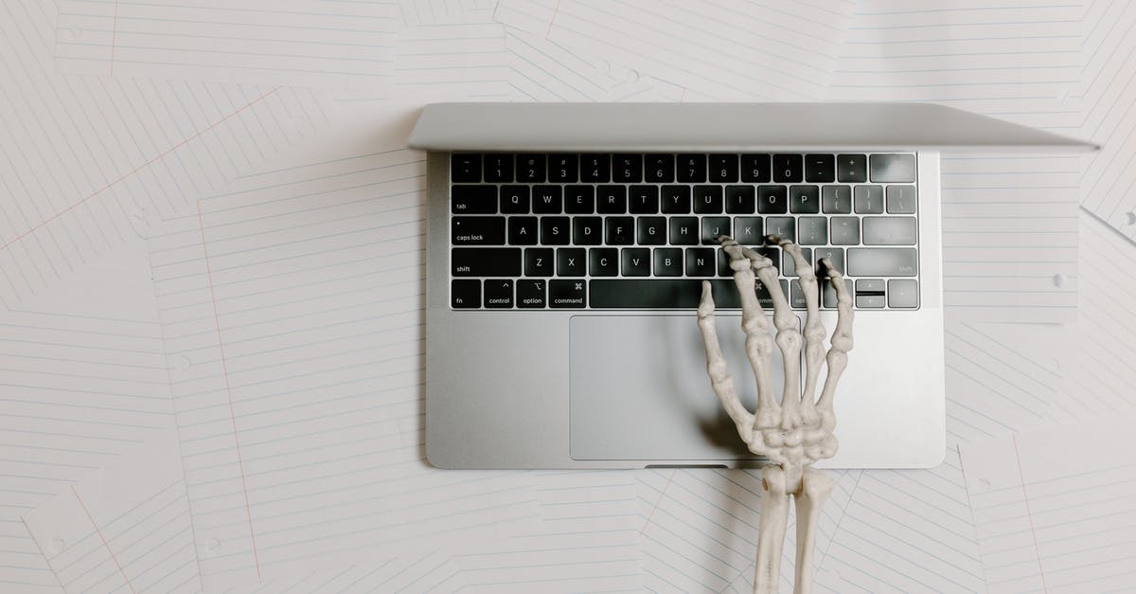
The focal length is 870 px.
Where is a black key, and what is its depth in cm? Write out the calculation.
Pixel: (485, 261)
Endpoints: (450, 261), (519, 261)
Span in pixels = 519 - 450 = 69 px
Real span ≈ 3.9 cm
Depth = focal length * real span / span in pixels = 870 * 3.9 / 69 = 49.2 cm
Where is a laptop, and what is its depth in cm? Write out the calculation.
Pixel: (637, 263)
Endpoints: (427, 309), (1086, 143)
Span in pixels = sqrt((1086 - 427)^2 + (309 - 143)^2) = 680 px
Real span ≈ 38.2 cm
Depth = focal length * real span / span in pixels = 870 * 38.2 / 680 = 48.9 cm
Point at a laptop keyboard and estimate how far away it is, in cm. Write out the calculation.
Pixel: (675, 227)
Endpoints: (450, 231), (916, 221)
Span in pixels = sqrt((916 - 450)^2 + (231 - 221)^2) = 466 px
Real span ≈ 26.3 cm
Depth = focal length * real span / span in pixels = 870 * 26.3 / 466 = 49.1 cm
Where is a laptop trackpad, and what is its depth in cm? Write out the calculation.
Pixel: (655, 389)
Endpoints: (572, 385), (778, 394)
Span in pixels = sqrt((778 - 572)^2 + (394 - 385)^2) = 206 px
Real span ≈ 11.6 cm
Depth = focal length * real span / span in pixels = 870 * 11.6 / 206 = 49.0 cm
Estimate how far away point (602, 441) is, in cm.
48.9
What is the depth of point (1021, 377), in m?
0.50
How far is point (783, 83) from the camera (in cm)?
50.6
